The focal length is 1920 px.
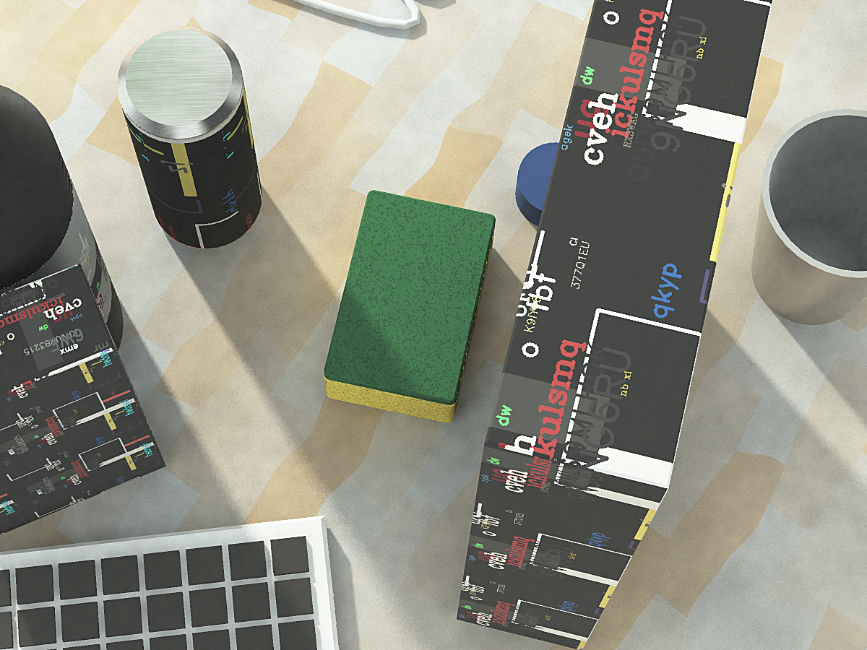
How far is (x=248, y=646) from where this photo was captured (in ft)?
2.783

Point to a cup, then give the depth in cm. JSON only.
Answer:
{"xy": [815, 219], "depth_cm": 93.4}

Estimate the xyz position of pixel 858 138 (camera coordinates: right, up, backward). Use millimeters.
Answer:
(192, 84, -867)

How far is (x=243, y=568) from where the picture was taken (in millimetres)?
860

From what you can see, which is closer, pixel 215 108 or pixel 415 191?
pixel 215 108

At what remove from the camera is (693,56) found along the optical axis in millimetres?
639

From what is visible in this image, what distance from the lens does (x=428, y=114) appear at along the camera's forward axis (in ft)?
3.130

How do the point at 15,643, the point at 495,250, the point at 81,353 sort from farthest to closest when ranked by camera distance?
1. the point at 495,250
2. the point at 15,643
3. the point at 81,353

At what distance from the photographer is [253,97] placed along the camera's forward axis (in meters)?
0.955

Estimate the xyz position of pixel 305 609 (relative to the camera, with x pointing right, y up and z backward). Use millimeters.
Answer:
(-57, -127, -854)

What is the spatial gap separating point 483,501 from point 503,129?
0.332 metres

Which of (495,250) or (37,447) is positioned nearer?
(37,447)

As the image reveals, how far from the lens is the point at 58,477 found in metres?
0.840

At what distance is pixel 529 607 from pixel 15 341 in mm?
241

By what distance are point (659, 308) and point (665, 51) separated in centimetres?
9.1

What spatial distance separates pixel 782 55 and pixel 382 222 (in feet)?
0.754

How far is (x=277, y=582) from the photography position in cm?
85.8

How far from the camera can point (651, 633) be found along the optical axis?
2.856 feet
